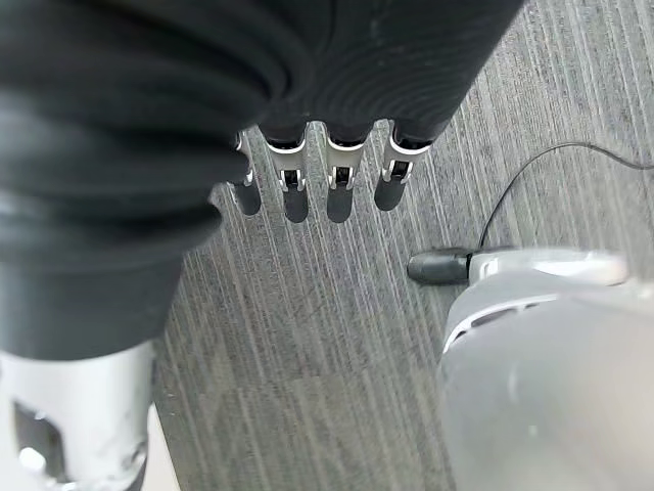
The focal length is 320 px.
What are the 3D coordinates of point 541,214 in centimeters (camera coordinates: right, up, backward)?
(42.2, 8.6, -59.8)

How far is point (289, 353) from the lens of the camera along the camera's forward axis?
72.7cm

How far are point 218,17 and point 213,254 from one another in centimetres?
71.5

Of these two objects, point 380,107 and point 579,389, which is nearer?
point 380,107

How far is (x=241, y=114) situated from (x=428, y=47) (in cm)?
4.0

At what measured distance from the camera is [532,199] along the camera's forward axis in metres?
0.60

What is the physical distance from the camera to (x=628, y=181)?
563 mm

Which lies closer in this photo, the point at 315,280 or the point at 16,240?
the point at 16,240

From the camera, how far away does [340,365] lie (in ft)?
2.33

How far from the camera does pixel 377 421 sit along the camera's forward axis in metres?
0.71

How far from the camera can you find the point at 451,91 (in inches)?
3.24

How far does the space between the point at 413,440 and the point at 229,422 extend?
423 millimetres

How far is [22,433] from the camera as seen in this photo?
0.06 metres

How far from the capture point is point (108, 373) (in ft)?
0.21

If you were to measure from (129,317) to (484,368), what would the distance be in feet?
0.74

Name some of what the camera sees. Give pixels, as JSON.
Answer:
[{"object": "floor", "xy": [306, 337]}]

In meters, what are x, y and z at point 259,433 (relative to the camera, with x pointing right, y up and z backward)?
(-0.124, -0.406, -0.767)

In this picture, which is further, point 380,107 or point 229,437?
point 229,437
